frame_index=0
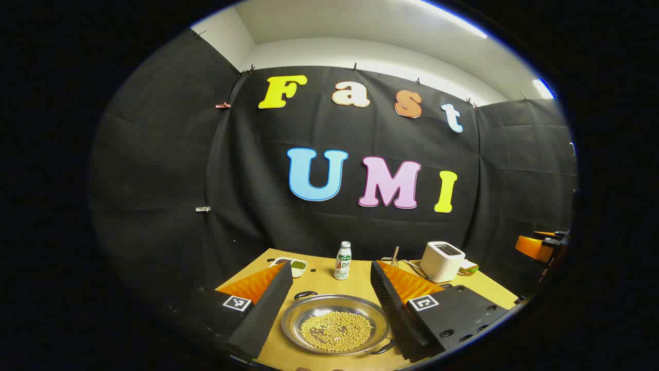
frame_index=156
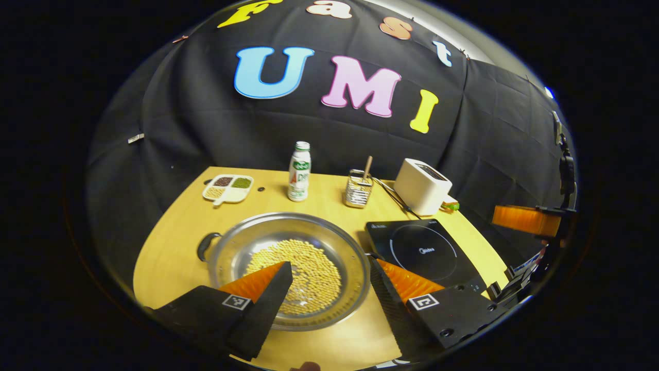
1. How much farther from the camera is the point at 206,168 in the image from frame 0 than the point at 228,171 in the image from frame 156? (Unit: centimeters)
21.0 cm
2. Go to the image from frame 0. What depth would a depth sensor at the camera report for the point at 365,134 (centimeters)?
~89.8 cm
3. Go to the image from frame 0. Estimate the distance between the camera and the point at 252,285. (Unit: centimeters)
~9.5 cm
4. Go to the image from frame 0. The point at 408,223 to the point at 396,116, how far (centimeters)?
~75.2 cm
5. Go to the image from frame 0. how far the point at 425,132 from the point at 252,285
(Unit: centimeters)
~113.8 cm
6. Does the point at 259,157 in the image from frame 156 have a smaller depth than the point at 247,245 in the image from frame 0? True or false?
true
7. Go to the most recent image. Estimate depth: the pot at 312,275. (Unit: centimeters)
~28.5 cm
